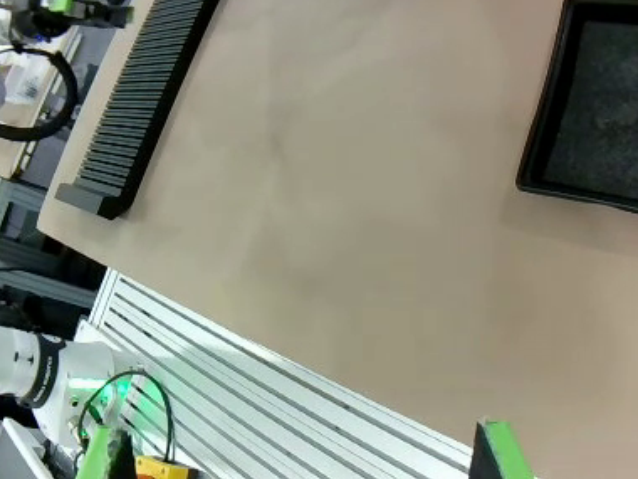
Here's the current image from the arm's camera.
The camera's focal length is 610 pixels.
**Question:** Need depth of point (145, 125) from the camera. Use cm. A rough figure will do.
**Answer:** ~87 cm

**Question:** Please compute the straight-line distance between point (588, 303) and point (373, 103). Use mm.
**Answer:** ~310 mm

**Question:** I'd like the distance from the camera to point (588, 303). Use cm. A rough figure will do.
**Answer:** ~42 cm

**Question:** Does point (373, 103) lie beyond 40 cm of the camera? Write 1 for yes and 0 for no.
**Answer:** 1

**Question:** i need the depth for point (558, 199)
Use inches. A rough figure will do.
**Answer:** ~18 in

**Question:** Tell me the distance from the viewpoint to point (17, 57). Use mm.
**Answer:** ~1969 mm

